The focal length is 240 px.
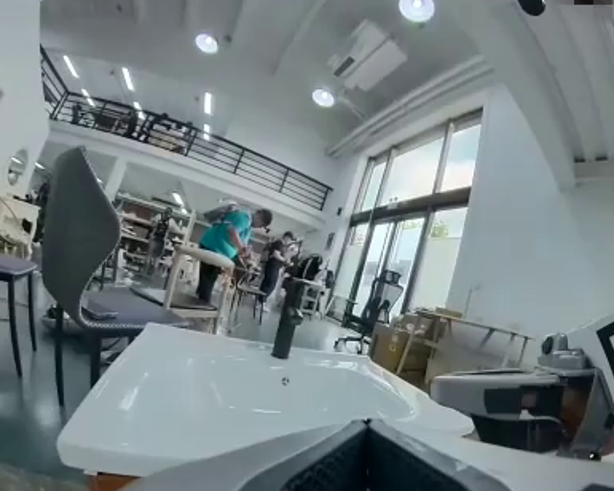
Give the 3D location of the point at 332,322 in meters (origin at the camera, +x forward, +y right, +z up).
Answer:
(4.878, 0.508, -1.617)

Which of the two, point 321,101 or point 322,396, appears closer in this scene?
point 322,396

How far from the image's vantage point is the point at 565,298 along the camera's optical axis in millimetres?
1335

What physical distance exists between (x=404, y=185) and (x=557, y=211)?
3130 millimetres

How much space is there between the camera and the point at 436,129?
429.2 cm

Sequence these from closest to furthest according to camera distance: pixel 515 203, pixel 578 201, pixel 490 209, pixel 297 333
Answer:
pixel 578 201 < pixel 515 203 < pixel 490 209 < pixel 297 333

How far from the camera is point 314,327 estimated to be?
387.6 centimetres

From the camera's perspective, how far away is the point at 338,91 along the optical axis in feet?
17.672

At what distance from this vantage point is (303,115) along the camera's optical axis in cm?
668.3

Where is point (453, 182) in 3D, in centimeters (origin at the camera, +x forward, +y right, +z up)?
(348.5, 228.8, 112.6)

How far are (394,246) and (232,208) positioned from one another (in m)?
2.869

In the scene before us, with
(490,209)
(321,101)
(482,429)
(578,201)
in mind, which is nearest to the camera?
(482,429)

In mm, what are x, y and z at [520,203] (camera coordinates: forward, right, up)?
(2060, 2282, 606)

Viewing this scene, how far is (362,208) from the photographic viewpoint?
229.47 inches

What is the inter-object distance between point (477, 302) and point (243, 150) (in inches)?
236.67

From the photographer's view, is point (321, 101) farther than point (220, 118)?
No

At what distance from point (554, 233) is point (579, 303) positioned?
2.469 feet

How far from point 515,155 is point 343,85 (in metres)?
4.184

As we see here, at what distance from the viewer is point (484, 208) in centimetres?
248.7

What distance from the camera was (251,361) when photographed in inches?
18.62

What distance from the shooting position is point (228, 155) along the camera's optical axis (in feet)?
20.296

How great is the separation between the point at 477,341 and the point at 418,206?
2.601 m

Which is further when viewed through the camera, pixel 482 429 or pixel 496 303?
pixel 496 303
